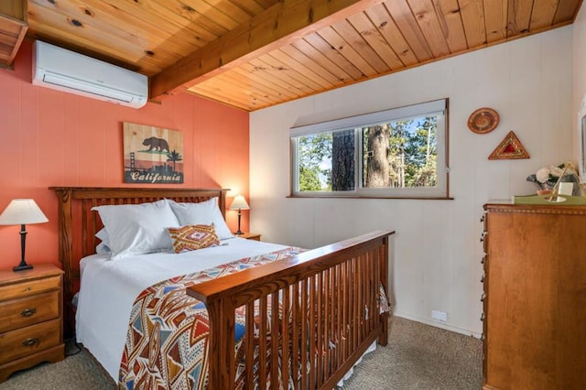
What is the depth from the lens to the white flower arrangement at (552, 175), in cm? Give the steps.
Edges: (527, 181), (576, 169)
Physical size across the line of sight ≈ 32.2 cm
Apparent size = √((576 - 527)² + (181 - 169)²) = 50 px
Focal length ≈ 290 px
Depth = focal length · physical size / apparent size = 290 · 32.2 / 50 = 186.8 cm
